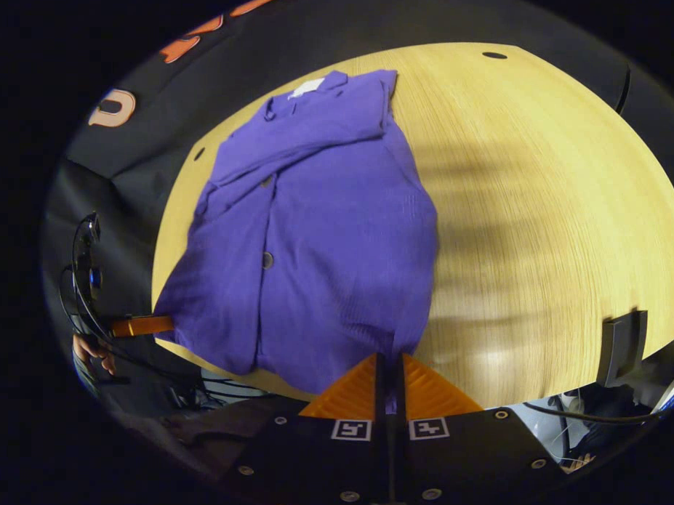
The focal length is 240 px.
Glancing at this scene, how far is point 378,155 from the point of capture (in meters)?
0.23

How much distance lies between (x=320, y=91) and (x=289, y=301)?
1.382 feet

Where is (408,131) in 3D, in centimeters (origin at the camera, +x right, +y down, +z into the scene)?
(7.7, -16.4, 23.3)

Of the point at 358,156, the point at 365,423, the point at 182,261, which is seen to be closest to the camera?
the point at 365,423

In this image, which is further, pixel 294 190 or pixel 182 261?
pixel 182 261

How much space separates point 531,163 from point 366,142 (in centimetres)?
18.5

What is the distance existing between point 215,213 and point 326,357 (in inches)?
11.54

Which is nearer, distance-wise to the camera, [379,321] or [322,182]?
[379,321]

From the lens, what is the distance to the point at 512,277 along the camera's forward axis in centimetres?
14.6

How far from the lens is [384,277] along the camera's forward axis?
0.623ft

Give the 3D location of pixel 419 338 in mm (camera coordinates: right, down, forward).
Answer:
(62, 78, 163)

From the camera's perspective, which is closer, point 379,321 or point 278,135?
point 379,321

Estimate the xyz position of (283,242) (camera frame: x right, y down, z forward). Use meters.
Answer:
(-0.059, -0.013, 0.247)

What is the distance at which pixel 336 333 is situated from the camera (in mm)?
192

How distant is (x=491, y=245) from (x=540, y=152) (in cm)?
14.3

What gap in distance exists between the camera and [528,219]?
149 mm

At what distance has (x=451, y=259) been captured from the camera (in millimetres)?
175

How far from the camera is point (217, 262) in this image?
0.30 m

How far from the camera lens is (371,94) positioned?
0.27m

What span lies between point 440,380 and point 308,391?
0.478ft

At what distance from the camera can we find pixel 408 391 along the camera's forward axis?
0.09 m

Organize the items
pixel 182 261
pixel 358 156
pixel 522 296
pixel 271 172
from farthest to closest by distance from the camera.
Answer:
pixel 182 261
pixel 271 172
pixel 358 156
pixel 522 296

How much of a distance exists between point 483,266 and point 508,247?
0.03 meters
